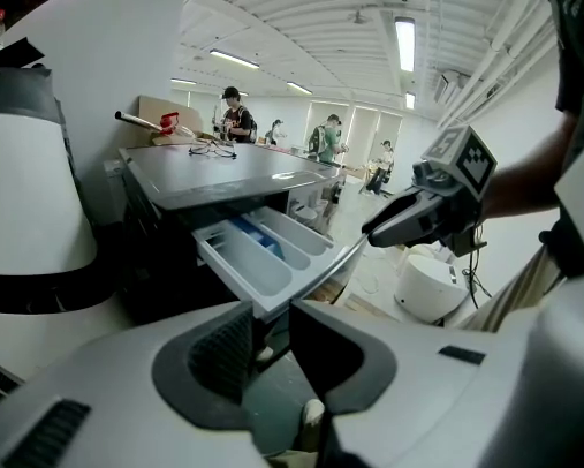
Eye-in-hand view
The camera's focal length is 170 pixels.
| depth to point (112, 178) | 24.8 inches. |
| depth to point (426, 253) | 71.7 inches. |
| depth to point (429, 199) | 7.9 inches. |
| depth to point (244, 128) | 82.7 inches. |
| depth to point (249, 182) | 11.2 inches. |
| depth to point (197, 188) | 8.8 inches. |
